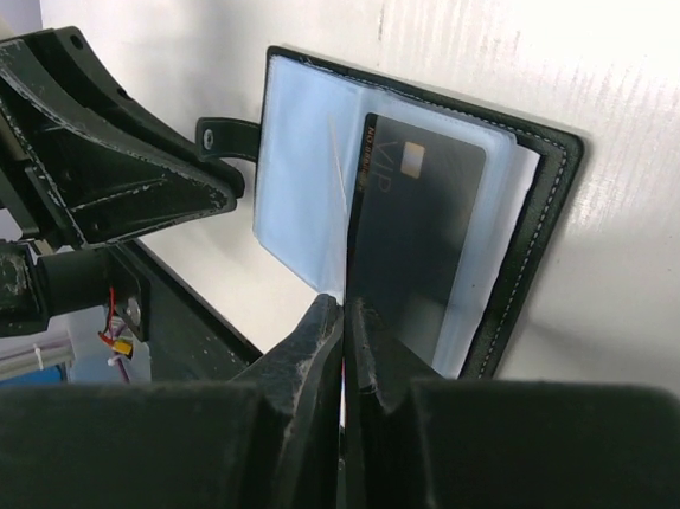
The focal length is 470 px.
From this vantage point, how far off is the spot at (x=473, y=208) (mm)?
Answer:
Approximately 150 mm
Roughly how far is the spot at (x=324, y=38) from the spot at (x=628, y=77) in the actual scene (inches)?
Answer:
Approximately 5.0 in
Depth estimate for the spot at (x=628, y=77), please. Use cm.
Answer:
Approximately 11.8 cm
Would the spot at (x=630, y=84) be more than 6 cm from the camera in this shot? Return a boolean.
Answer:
True
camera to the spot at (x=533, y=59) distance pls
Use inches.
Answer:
Approximately 5.4 in
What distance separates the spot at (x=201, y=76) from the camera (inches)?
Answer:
Approximately 11.4 in
